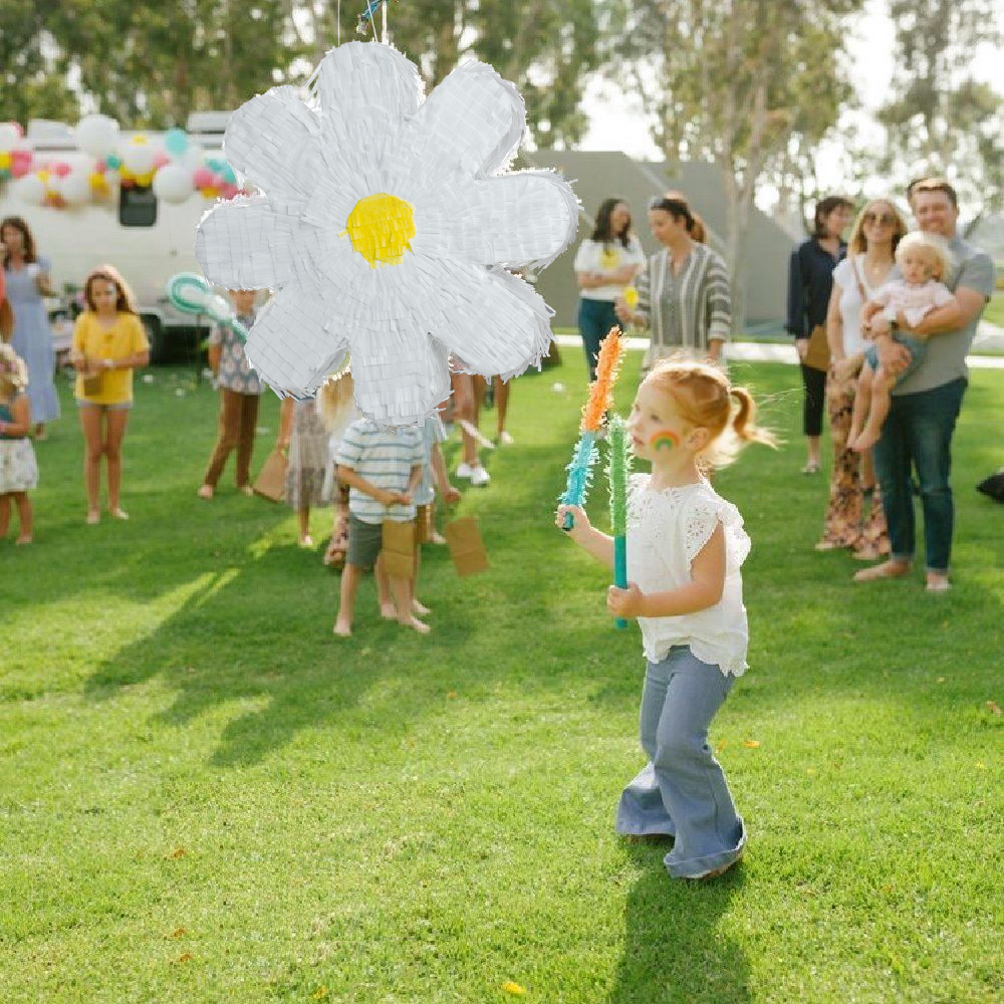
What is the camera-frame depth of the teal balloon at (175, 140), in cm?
1277.3
